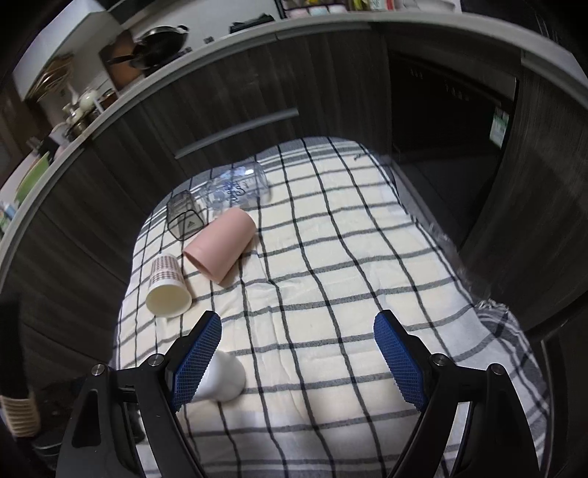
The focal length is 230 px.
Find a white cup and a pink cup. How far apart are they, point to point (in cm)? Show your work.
White cup: at (168, 299), depth ≈ 29.5 cm
Pink cup: at (219, 244), depth ≈ 30.6 cm
Gap across the image ≈ 11.7 cm
Depth gap = 30.6 - 29.5 = 1.1 cm
Distance = √(gap across the image² + depth gap²) = √(11.7² + 1.1²) = 11.8 cm
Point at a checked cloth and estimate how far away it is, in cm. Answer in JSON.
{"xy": [335, 253], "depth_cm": 32.2}
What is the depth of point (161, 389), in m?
0.06
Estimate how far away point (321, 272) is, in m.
0.31
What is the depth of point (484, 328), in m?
0.17
